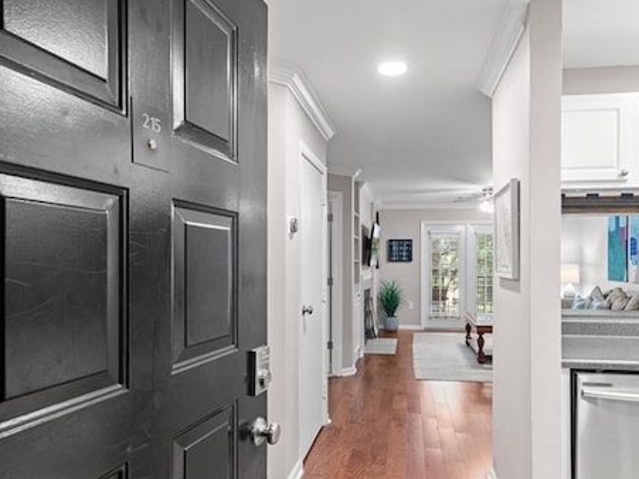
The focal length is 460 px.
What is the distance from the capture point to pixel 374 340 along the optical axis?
23.9 feet

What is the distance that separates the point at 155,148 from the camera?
808 millimetres

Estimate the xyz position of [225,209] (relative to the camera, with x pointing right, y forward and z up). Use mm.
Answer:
(-201, 1029, 66)

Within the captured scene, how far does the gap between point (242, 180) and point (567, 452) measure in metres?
1.70

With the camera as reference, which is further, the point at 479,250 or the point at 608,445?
the point at 479,250

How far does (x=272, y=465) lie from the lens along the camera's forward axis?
2507mm

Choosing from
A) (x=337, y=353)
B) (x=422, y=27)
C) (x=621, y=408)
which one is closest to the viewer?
(x=621, y=408)

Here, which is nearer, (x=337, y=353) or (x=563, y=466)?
(x=563, y=466)

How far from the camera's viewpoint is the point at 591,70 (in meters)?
2.30

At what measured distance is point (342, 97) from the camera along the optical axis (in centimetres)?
299

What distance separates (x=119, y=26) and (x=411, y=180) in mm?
5553

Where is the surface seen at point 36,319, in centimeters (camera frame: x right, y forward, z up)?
(-35, 61, -10)

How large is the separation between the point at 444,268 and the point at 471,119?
18.2 ft

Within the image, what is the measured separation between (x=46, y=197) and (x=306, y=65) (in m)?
2.12

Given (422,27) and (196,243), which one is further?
(422,27)

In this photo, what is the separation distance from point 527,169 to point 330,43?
1126 mm

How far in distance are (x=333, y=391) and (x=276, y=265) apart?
244 cm

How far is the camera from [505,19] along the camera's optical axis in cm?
191

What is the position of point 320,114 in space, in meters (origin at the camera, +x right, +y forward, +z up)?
(0.02, 3.26, 0.89)

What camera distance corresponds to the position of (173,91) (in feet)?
2.81

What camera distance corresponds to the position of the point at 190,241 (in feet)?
2.97

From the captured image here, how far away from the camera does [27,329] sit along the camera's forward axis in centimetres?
59

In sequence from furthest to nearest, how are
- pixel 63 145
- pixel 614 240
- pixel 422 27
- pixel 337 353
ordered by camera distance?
pixel 337 353 > pixel 614 240 > pixel 422 27 > pixel 63 145
